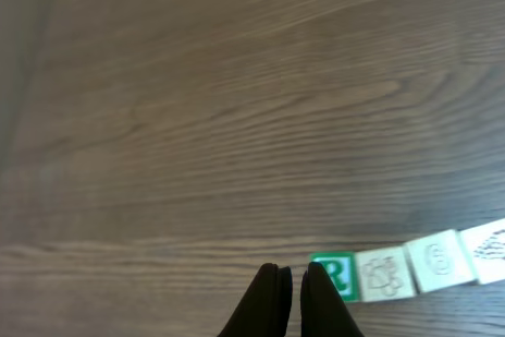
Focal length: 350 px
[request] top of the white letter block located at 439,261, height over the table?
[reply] It reaches 3.1 centimeters.
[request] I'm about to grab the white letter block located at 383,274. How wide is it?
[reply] That'd be about 3.0 centimeters.
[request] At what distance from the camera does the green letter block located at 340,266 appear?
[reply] Depth: 22.3 centimeters.
